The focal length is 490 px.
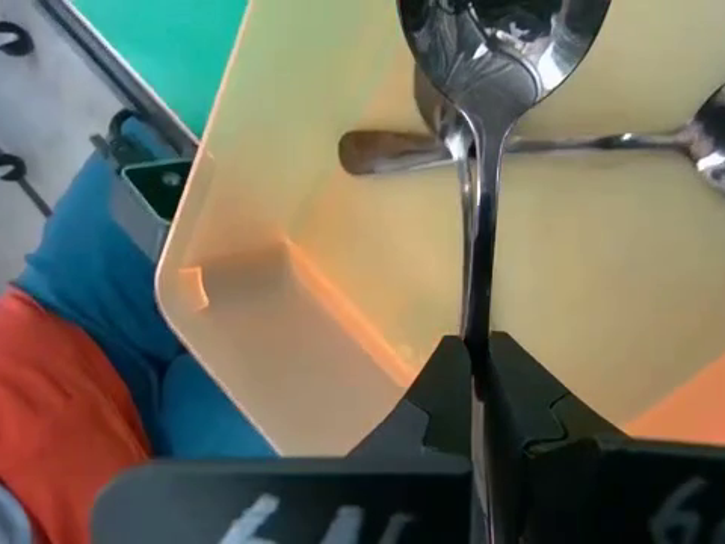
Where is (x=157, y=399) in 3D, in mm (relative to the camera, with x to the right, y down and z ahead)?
(-207, 131, 522)

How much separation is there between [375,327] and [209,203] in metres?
0.10

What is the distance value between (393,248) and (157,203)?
11.3cm

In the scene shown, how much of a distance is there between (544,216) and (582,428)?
13.0 cm

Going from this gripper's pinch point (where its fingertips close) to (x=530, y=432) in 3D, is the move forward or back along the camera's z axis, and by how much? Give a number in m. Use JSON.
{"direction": "back", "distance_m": 0.045}

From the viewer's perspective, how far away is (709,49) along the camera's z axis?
0.14m

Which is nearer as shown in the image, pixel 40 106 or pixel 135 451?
pixel 135 451

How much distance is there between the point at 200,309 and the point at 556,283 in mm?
147

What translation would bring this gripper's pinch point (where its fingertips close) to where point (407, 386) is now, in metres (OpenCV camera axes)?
(0.000, 0.036, 0.125)

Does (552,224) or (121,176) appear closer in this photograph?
(552,224)

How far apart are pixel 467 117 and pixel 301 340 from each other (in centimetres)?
15.3

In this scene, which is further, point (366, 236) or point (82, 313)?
point (82, 313)

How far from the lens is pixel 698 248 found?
5.90 inches

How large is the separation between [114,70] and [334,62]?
0.637 ft

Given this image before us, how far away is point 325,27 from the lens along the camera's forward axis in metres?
0.18

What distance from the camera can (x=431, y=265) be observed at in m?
0.21

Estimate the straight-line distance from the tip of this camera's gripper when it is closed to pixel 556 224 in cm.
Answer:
9.3

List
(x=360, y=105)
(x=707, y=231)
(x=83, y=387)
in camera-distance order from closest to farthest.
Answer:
1. (x=707, y=231)
2. (x=360, y=105)
3. (x=83, y=387)

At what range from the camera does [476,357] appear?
0.306ft

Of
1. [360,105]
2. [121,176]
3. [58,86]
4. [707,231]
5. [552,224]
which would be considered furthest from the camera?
[58,86]

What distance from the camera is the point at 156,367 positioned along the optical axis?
0.53 m

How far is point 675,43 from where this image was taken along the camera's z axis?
140mm

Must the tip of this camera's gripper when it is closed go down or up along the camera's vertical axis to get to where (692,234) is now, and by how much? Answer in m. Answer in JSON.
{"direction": "up", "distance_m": 0.031}

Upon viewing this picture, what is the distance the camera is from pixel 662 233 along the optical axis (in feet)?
0.51

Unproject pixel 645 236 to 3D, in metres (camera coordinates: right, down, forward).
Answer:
(0.098, -0.012, 0.159)

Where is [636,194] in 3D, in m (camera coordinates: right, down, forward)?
(0.094, -0.027, 0.157)

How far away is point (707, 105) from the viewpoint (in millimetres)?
137
